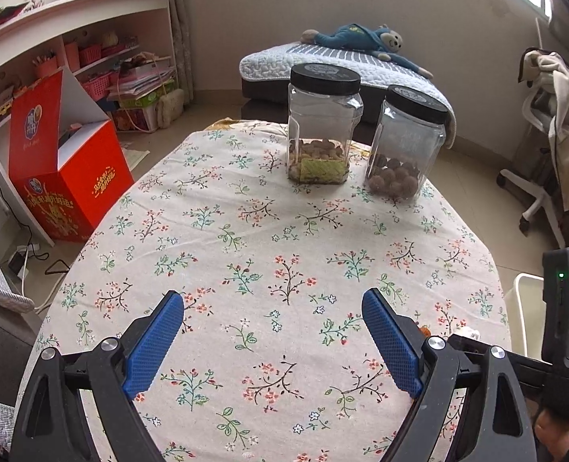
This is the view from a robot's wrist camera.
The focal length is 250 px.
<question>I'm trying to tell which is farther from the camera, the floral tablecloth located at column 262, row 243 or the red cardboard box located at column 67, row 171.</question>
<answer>red cardboard box</answer>
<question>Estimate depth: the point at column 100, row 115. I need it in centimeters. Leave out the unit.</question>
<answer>49.4</answer>
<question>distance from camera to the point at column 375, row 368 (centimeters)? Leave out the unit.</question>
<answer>19.8</answer>
